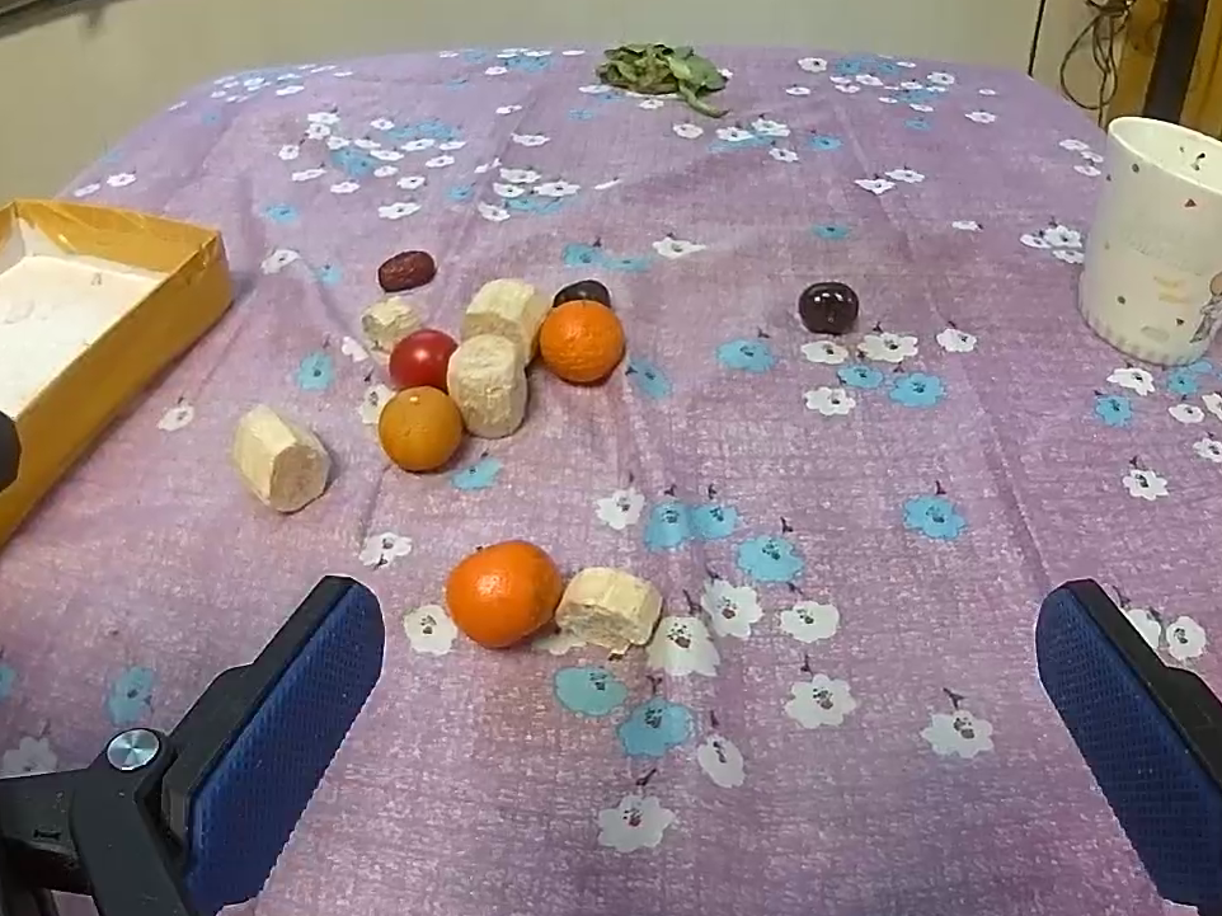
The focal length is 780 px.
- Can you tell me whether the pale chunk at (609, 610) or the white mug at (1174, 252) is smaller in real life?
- the pale chunk
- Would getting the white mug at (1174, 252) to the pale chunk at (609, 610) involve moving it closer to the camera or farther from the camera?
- closer
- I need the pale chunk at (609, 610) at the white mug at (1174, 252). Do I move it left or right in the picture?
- right
